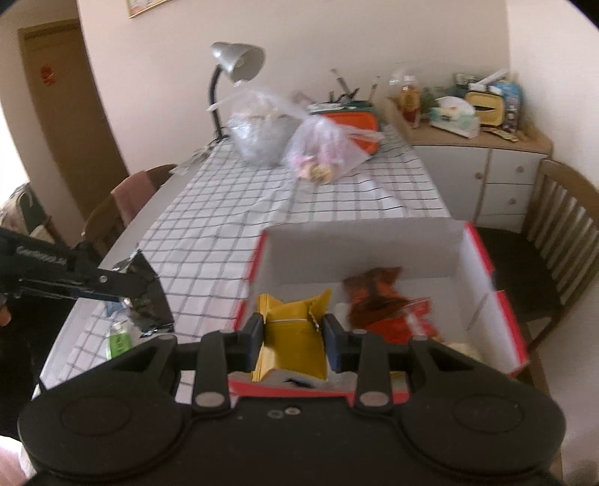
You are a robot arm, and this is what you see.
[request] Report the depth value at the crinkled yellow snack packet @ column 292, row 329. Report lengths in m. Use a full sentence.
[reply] The crinkled yellow snack packet @ column 292, row 329 is at a depth of 0.126m.
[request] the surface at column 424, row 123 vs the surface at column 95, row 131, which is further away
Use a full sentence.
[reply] Seen from the camera, of the surface at column 424, row 123 and the surface at column 95, row 131 the further one is the surface at column 95, row 131.
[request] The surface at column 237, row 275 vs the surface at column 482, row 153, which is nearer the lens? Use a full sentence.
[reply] Between the surface at column 237, row 275 and the surface at column 482, row 153, the one more in the foreground is the surface at column 237, row 275.
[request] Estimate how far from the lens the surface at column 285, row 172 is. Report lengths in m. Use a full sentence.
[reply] From the lens, the surface at column 285, row 172 is about 0.725m away.
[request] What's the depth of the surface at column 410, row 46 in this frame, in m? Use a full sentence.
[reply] Relative to the camera, the surface at column 410, row 46 sits at a depth of 0.766m.
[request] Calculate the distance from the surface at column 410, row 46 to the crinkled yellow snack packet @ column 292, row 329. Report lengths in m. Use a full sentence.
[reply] The estimated distance from the crinkled yellow snack packet @ column 292, row 329 to the surface at column 410, row 46 is 1.128m.
